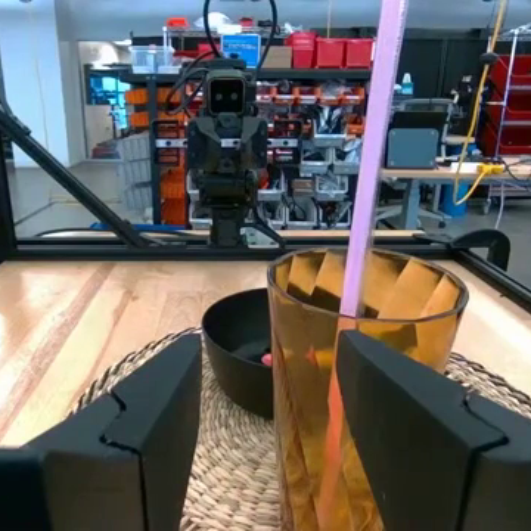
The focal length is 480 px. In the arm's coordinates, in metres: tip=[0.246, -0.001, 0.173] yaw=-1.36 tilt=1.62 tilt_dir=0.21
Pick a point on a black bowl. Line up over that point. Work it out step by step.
Black bowl: at (238, 331)
Spot straight below the gripper: below the picture
Gap right in the picture ≈ 0.004 m
Gap up in the picture ≈ 0.322 m
Picture right, in the arm's axes = (cos(yaw), sin(yaw)) = (cos(-1.36), sin(-1.36)) = (0.209, -0.978)
Picture up, in the arm's axes = (-sin(yaw), cos(yaw)) = (0.978, 0.209)
Move = gap right * picture right + gap up * picture up = 0.004 * (0.209, -0.978) + 0.322 * (0.978, 0.209) = (0.316, 0.063) m
New position = tip + move = (0.246, -0.001) + (0.316, 0.063) = (0.562, 0.062) m
Length of the move = sqrt(0.316^2 + 0.063^2) = 0.322 m
Lined up already (within 0.02 m)? 0.322 >= 0.02, so no
